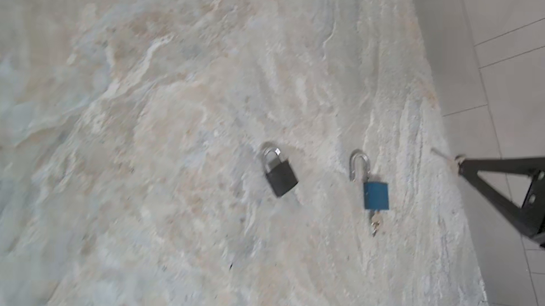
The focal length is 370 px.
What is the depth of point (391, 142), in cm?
55.4
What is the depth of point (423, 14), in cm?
71.6
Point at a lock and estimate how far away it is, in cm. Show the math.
Position in the image: (275, 164)
Edge pixels: (264, 144), (288, 190)
Size in the image = √((288 - 264)² + (190 - 144)²) = 52 px
Actual size ≈ 5.6 cm
Depth = focal length · actual size / size in the image = 370 · 5.6 / 52 = 39.8 cm
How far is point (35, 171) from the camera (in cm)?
29.9
